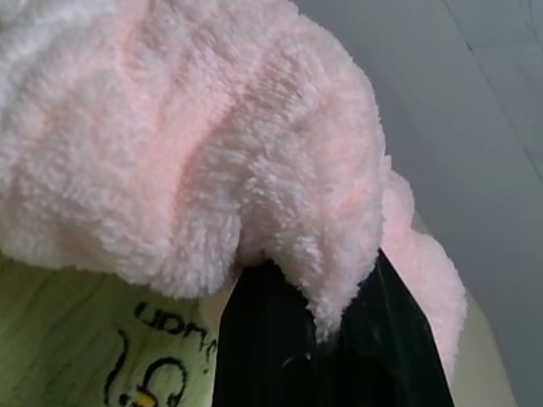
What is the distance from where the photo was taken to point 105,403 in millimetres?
171

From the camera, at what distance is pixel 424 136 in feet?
3.909

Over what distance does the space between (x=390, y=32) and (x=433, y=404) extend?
1075 millimetres

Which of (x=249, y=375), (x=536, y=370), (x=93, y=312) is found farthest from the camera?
(x=536, y=370)

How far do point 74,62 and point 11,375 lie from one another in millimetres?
101

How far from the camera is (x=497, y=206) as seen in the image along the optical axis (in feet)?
4.261

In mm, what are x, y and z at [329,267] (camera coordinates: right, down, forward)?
(9, 10, 86)

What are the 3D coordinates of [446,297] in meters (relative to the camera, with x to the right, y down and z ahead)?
(0.037, 0.020, 0.114)

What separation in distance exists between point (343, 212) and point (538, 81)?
118.0 centimetres

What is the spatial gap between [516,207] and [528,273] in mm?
227

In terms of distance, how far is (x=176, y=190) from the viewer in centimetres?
9.2

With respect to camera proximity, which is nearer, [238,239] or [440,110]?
[238,239]

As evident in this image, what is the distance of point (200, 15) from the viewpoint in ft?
0.304

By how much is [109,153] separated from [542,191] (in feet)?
4.448

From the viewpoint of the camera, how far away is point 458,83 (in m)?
1.115

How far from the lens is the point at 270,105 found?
3.60 inches

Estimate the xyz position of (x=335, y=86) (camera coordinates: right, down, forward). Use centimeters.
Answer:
(1.2, -2.1, 9.5)

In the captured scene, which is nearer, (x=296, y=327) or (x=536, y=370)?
(x=296, y=327)

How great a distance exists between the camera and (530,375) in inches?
65.49

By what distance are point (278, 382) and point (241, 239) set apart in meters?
0.027

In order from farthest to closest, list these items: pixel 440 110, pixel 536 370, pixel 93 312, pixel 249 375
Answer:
pixel 536 370
pixel 440 110
pixel 93 312
pixel 249 375

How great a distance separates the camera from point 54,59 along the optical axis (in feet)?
0.287

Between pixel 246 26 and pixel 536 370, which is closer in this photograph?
pixel 246 26
